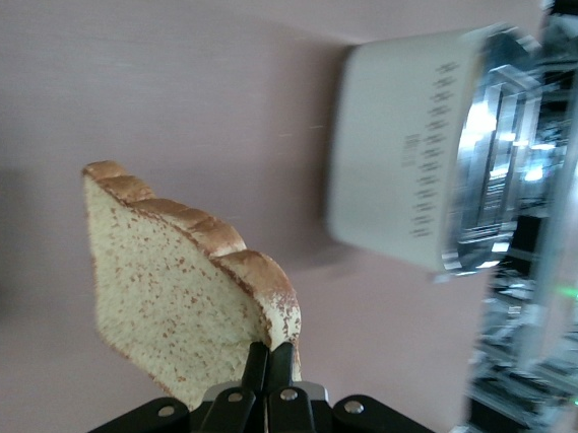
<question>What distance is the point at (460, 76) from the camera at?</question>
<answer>approximately 0.345 meters</answer>
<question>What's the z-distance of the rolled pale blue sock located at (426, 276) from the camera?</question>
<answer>no rolled pale blue sock in view</answer>
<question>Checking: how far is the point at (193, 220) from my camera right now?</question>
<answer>approximately 0.169 meters</answer>
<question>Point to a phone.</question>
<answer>not in view</answer>
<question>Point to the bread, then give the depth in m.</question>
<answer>(188, 291), 0.170 meters</answer>
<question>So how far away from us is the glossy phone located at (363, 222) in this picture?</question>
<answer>not in frame</answer>
